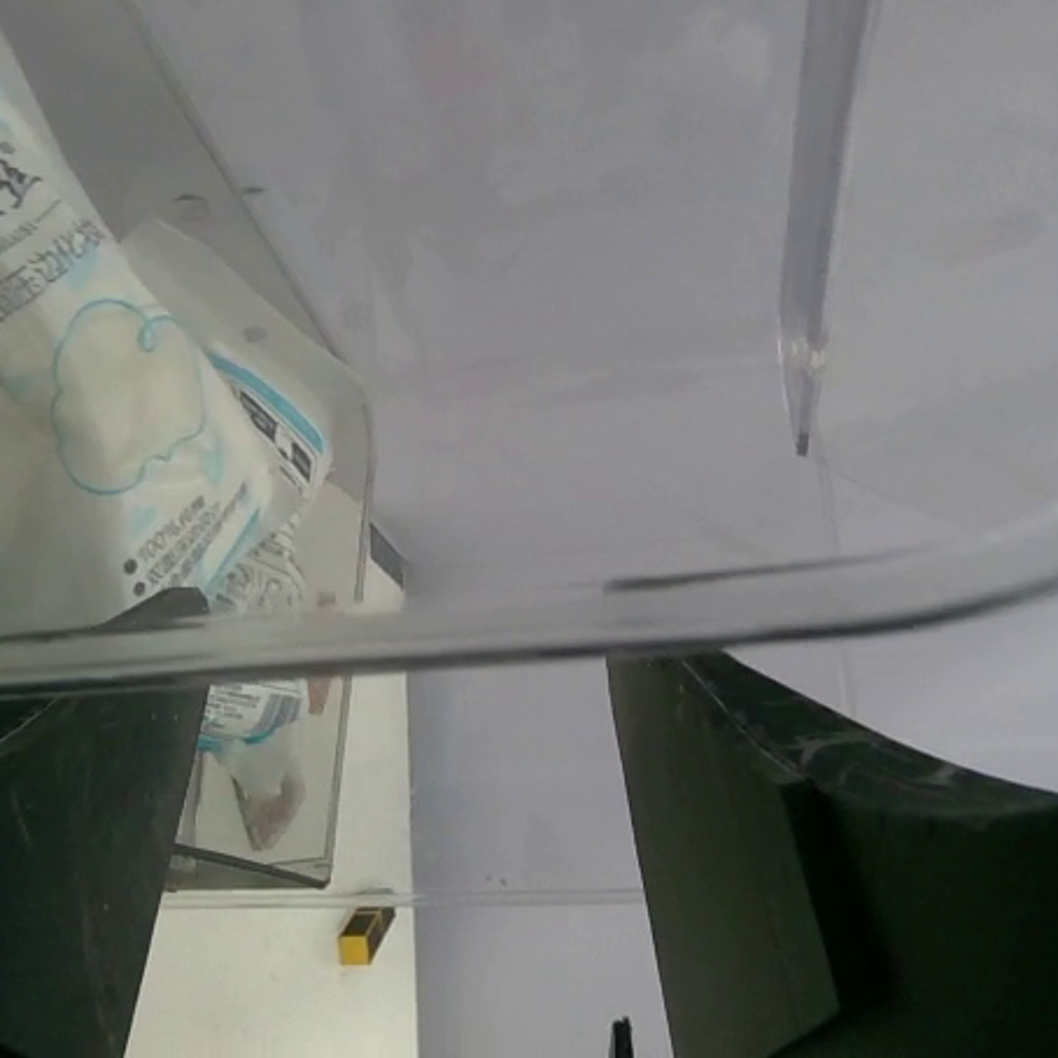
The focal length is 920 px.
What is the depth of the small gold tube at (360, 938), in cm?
68.6
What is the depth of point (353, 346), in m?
0.32
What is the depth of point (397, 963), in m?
0.81
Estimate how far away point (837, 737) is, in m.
0.09
